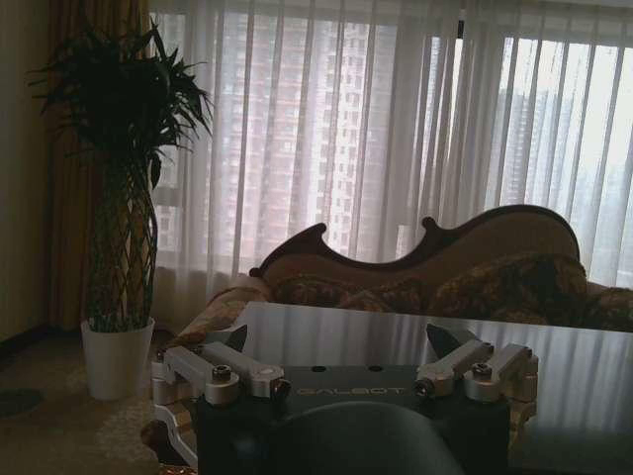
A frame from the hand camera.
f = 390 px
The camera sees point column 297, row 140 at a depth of two hundred forty-nine centimetres.
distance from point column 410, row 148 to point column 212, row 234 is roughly one hundred forty centimetres
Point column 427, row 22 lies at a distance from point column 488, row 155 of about ninety-three centimetres.
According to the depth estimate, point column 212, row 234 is two hundred fifty-three centimetres from the camera.
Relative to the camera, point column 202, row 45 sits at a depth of two hundred forty-five centimetres.
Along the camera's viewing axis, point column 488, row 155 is two hundred fifty-four centimetres out.
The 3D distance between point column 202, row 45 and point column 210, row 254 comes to one hundred thirty-three centimetres.
